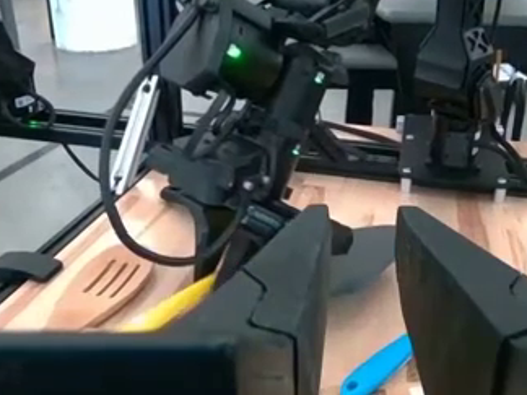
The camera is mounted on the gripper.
If the blue spoon at (376, 369) and the wooden spoon at (109, 282) swapped places, on which side of the wooden spoon at (109, 282) would the blue spoon at (376, 369) then be in the image, left or right? Format: JSON
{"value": "left"}
In a Ken Burns effect going from the blue spoon at (376, 369) to the wooden spoon at (109, 282), does the view drift right or left? Format: JSON
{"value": "left"}
